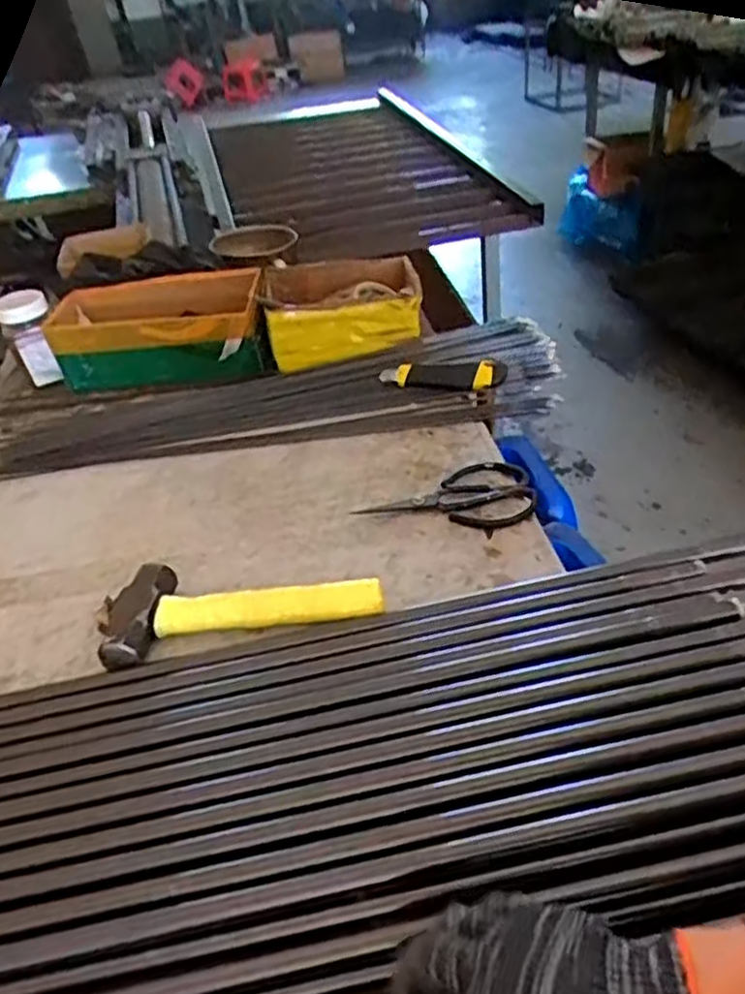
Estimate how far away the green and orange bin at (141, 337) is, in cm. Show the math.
Edge pixels: (43, 336), (261, 318)
True span across the view: about 29.6 cm
Span in the image = sqrt((261 - 43)^2 + (336 - 318)^2) = 219 px
Focal length: about 740 px
Depth = focal length * true span / span in the image = 740 * 29.6 / 219 = 100.0 cm
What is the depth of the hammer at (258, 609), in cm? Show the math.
Edge pixels: (98, 647), (381, 586)
True span across the view: about 25.9 cm
Span in the image = sqrt((381 - 98)^2 + (647 - 586)^2) = 289 px
Depth = focal length * true span / span in the image = 740 * 25.9 / 289 = 66.3 cm
